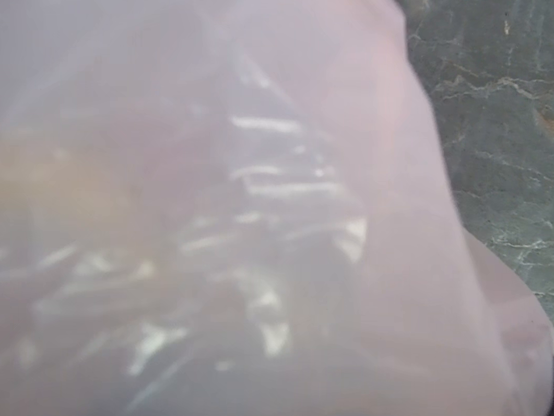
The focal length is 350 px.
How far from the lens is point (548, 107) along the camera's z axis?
135 millimetres

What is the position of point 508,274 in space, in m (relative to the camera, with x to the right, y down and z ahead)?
(0.112, 0.031, 0.155)

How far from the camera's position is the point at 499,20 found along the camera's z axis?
0.425ft

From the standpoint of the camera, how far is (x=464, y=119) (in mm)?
142

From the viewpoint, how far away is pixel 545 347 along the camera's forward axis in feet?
0.269

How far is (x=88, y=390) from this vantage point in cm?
12.6

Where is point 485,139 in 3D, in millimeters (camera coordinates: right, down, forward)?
(95, -29, 143)

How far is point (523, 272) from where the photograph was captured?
0.509ft

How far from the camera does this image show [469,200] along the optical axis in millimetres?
151

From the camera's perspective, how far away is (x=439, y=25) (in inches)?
5.29

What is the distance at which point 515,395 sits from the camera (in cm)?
8.8

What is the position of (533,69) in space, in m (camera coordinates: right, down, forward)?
(0.113, -0.057, 0.132)

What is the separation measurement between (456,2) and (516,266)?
4.67 inches
